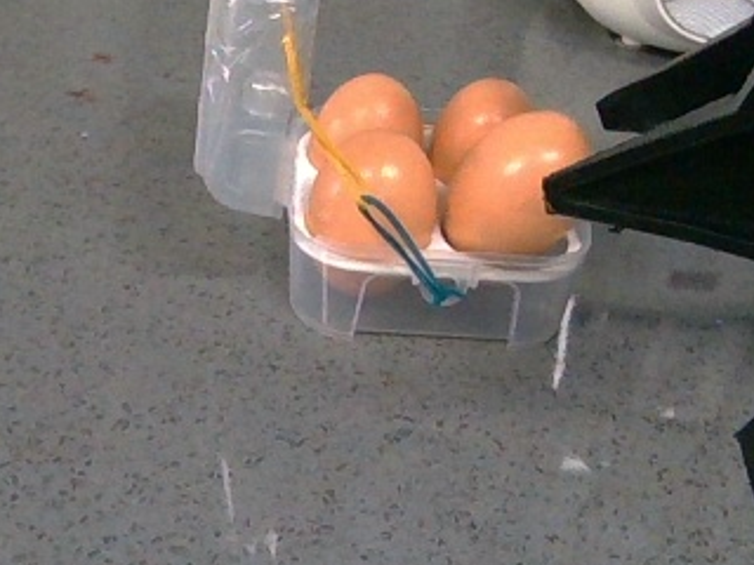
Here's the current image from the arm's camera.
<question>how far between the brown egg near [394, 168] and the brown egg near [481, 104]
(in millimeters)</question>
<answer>58 mm.</answer>
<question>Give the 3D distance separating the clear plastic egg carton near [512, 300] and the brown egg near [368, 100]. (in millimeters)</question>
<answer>84 mm.</answer>
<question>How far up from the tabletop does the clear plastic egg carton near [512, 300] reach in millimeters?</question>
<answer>34 mm.</answer>
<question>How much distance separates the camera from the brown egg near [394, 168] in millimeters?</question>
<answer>291 mm.</answer>
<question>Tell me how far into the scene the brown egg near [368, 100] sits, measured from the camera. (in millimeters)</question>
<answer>327 mm.</answer>
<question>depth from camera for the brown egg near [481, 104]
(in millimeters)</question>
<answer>330 mm.</answer>
